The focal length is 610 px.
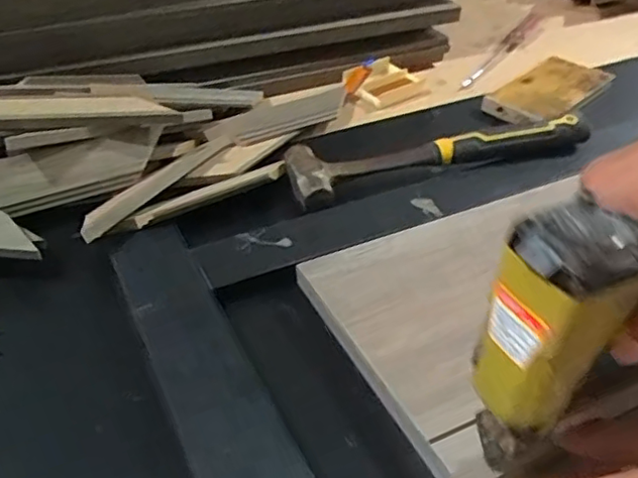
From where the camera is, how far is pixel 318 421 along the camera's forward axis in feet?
1.175

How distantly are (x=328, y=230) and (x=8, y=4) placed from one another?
346mm

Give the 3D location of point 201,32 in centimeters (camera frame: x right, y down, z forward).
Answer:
(-11.9, -20.8, 62.3)

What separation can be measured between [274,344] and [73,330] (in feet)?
0.454

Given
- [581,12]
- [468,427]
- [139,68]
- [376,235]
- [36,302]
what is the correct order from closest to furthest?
1. [468,427]
2. [36,302]
3. [376,235]
4. [139,68]
5. [581,12]

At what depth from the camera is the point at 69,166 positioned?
490 mm

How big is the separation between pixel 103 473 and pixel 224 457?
2.91 inches

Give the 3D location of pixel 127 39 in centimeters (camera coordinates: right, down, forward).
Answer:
(-18.6, -19.4, 59.6)

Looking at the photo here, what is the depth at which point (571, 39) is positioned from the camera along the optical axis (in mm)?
827

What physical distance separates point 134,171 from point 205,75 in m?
0.174

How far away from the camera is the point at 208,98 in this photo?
23.71 inches

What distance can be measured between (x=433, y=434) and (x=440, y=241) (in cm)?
17.1

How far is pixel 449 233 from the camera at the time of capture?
1.578 ft

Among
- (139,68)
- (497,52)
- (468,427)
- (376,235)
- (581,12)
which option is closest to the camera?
(468,427)

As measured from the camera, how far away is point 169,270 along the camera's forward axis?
1.425 ft

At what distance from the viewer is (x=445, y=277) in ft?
1.441

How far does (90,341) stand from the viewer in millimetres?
404

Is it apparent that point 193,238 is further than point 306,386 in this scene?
Yes

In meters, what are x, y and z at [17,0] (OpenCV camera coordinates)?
(-0.264, -0.209, 0.534)

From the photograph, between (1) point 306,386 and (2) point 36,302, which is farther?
(2) point 36,302

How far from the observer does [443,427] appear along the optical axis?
1.123 ft

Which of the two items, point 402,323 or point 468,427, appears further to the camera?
point 402,323

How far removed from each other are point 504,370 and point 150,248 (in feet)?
0.924
